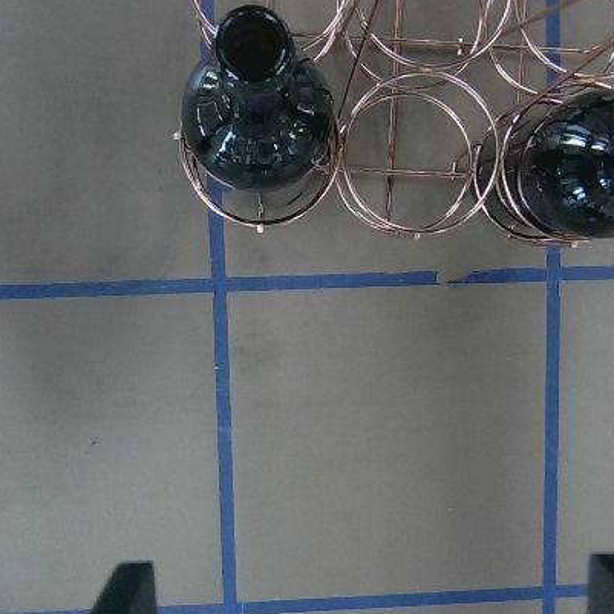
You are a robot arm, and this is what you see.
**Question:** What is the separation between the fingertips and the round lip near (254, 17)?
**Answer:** About 17.7 cm.

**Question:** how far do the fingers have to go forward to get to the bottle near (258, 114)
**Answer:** About 13.8 cm.

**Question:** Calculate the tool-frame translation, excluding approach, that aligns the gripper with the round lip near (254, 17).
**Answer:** 3.2 cm to the left, 14.9 cm up.

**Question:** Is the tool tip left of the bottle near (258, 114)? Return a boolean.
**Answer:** False

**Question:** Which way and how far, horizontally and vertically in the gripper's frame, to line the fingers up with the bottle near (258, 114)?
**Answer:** 3.5 cm to the left, 12.7 cm up.

